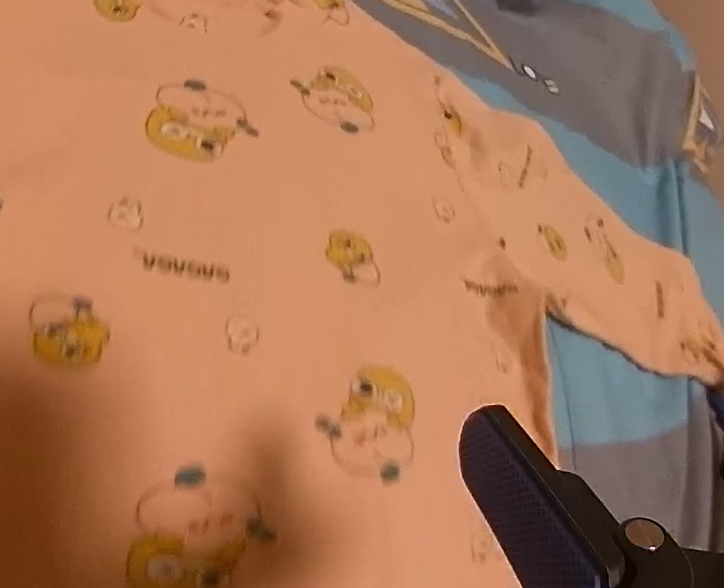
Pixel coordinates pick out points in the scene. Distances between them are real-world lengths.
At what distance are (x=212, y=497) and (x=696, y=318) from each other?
407 mm

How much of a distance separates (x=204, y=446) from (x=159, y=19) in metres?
0.18

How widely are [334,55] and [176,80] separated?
9.7 centimetres

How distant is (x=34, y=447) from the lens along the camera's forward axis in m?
0.14

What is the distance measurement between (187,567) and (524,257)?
0.23 m

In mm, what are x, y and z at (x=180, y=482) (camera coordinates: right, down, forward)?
(-50, 56, 158)

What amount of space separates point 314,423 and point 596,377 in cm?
19.7

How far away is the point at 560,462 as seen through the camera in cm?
26.9

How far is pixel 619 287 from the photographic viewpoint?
373 millimetres

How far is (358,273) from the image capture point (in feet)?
0.76

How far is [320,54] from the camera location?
0.28 metres

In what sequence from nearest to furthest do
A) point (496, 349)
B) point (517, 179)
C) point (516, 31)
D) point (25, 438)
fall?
point (25, 438) < point (496, 349) < point (517, 179) < point (516, 31)

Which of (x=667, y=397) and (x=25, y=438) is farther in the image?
(x=667, y=397)

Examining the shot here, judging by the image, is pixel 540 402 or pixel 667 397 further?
pixel 667 397

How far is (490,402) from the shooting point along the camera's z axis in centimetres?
24.8

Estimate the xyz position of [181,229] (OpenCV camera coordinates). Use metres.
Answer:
(-0.062, -0.022, 0.192)

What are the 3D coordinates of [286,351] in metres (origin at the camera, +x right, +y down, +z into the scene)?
(-0.026, 0.020, 0.198)

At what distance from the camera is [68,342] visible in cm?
15.3

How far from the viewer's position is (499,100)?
0.39m

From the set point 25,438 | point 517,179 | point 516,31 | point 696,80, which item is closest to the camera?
point 25,438

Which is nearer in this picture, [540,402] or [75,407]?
[75,407]

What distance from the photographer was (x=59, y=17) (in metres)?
0.19

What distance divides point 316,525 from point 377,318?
8.4 cm
